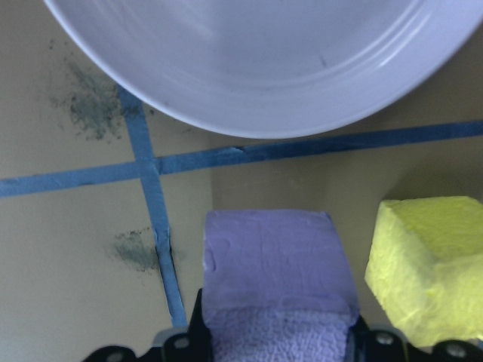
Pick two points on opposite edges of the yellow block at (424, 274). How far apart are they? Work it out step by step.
Physical span ≈ 8.3 cm
Opposite edges: (424, 198), (424, 345)
Span in pixels = 345 - 198 = 147 px
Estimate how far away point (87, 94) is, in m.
0.169
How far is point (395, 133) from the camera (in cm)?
19.7
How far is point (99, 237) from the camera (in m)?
0.205
